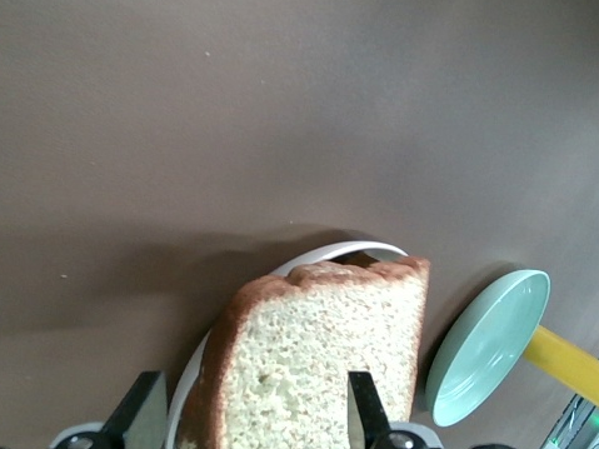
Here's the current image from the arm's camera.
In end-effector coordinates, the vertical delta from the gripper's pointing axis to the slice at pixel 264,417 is 3.5 cm down.
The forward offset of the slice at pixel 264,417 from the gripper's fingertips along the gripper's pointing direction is 5.1 cm.
